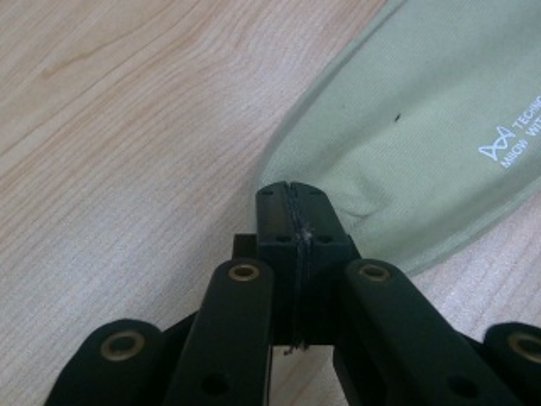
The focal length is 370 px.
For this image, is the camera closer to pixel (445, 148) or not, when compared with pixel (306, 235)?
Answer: no
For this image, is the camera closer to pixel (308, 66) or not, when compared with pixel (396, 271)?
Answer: no
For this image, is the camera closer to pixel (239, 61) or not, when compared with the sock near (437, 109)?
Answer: no
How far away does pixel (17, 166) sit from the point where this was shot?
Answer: Roughly 122 mm.
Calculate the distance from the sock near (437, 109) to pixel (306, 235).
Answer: 61 mm
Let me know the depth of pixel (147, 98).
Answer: Maybe 128 mm.
